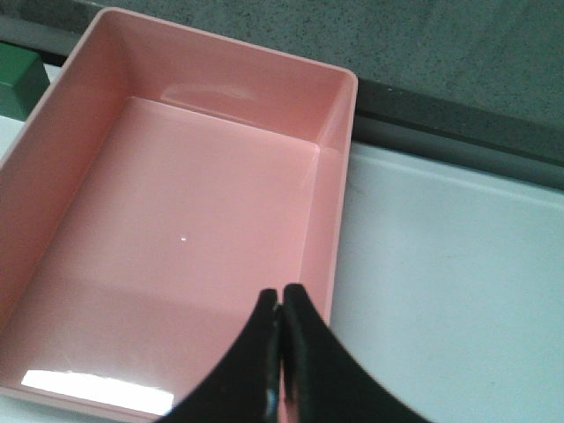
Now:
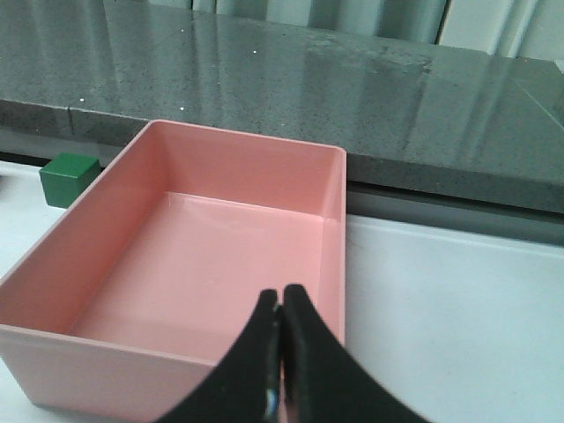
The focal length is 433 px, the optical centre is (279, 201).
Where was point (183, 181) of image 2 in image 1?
[151, 86]
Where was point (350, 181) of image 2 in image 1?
[357, 110]
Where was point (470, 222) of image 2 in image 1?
[486, 162]
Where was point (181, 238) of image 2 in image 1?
[149, 169]
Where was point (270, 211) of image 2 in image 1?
[257, 132]
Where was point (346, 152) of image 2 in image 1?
[358, 78]
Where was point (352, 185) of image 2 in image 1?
[360, 109]
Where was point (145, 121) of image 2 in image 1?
[96, 7]
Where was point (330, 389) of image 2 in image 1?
on the gripper
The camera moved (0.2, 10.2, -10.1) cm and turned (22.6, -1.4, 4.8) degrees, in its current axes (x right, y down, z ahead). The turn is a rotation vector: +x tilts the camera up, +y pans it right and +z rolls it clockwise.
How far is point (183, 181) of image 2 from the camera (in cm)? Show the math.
In image 1: (151, 86)
Lens distortion: small
With the camera's turn undone = (151, 86) rotated by (-22.6, 1.4, -4.8) degrees = (163, 270)
Shift in y = 270 - 181 = 89 px
Pixels from centre = 270 - 201 = 69 px
Depth = (focal length * move down - pixels from centre * move ahead) / shift = (433 * 10.2 - 69 * (-10.1)) / 89 = (4416.6 - (-696.9)) / 89 = 5113.5 / 89 = 57.5 cm
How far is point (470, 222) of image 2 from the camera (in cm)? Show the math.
In image 1: (486, 162)
Lens distortion: small
With the camera's turn undone = (486, 162) rotated by (-22.6, 1.4, -4.8) degrees = (510, 318)
Shift in y = 318 - 222 = 96 px
Pixels from centre = 318 - 201 = 117 px
Depth = (focal length * move down - pixels from centre * move ahead) / shift = (433 * 10.2 - 117 * (-10.1)) / 96 = (4416.6 - (-1181.7)) / 96 = 5598.3 / 96 = 58.3 cm
